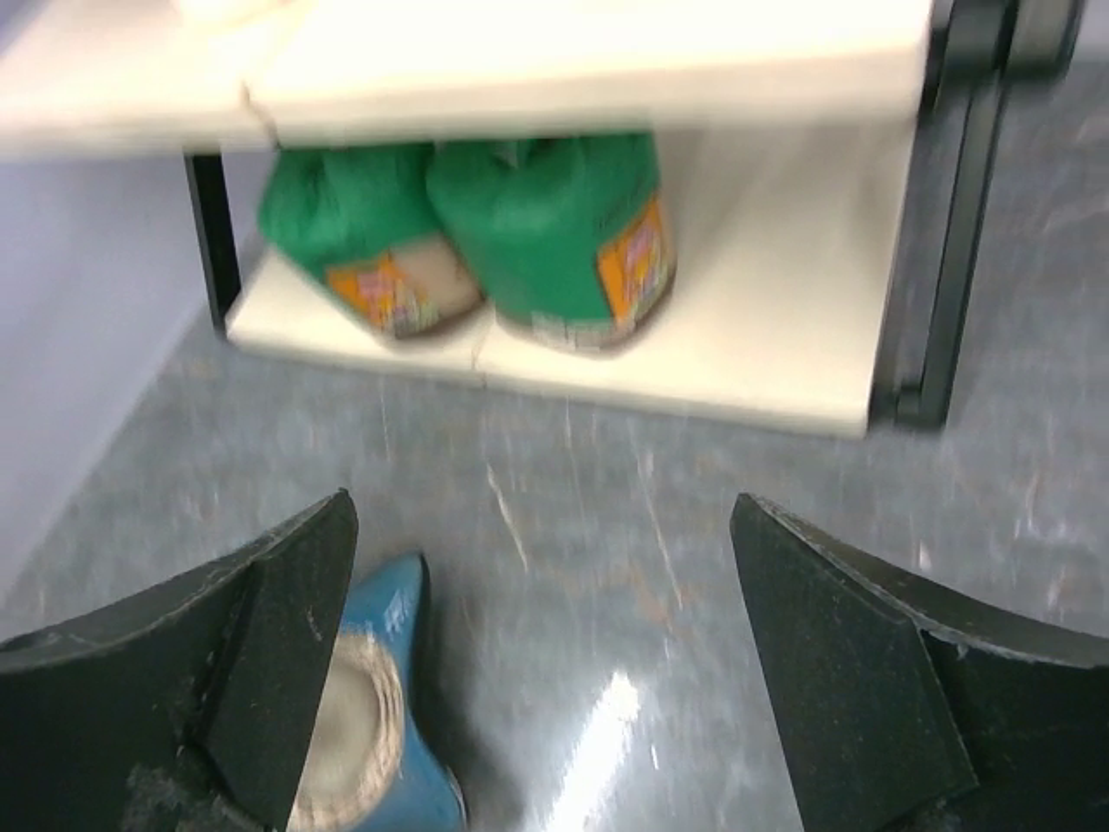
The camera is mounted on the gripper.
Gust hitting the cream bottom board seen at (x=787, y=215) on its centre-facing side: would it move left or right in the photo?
right
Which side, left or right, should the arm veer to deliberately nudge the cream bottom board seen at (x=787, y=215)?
right
